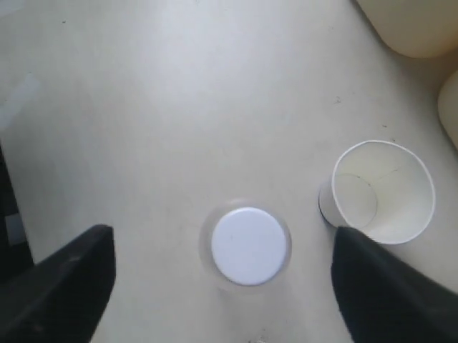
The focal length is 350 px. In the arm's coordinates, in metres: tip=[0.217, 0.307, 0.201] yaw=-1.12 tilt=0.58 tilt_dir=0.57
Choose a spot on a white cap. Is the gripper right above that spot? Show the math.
White cap: pixel (248, 245)
Where the gripper would land: (233, 245)
Offset right in the image ≈ 0.008 m
Offset up in the image ≈ 0.001 m
Image right, in the arm's axes = (cos(yaw), sin(yaw)) = (cos(-1.12), sin(-1.12)) = (0.436, -0.900)
Image up, in the arm's axes = (-sin(yaw), cos(yaw)) = (0.900, 0.436)
Move = offset right × image right + offset up × image up = 0.008 × (0.436, -0.900) + 0.001 × (0.900, 0.436) = (0.004, -0.007) m
New position = tip + move = (0.217, 0.307) + (0.004, -0.007) = (0.221, 0.300) m
Distance to move = √(0.004² + (-0.007)²) = 0.008 m
Lined up (within 0.02 m)? 0.008 < 0.02, so yes
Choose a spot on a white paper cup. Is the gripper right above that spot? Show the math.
White paper cup: pixel (383, 192)
Where the gripper would land: (233, 245)
Offset right in the image ≈ 0.130 m
Offset up in the image ≈ 0.046 m
Image right, in the arm's axes = (cos(yaw), sin(yaw)) = (cos(-1.12), sin(-1.12)) = (0.436, -0.900)
Image up, in the arm's axes = (-sin(yaw), cos(yaw)) = (0.900, 0.436)
Move = offset right × image right + offset up × image up = 0.130 × (0.436, -0.900) + 0.046 × (0.900, 0.436) = (0.098, -0.097) m
New position = tip + move = (0.217, 0.307) + (0.098, -0.097) = (0.315, 0.210) m
Distance to move = √(0.098² + (-0.097)²) = 0.138 m
Lined up (within 0.02 m)? 0.138 ≥ 0.02, so no
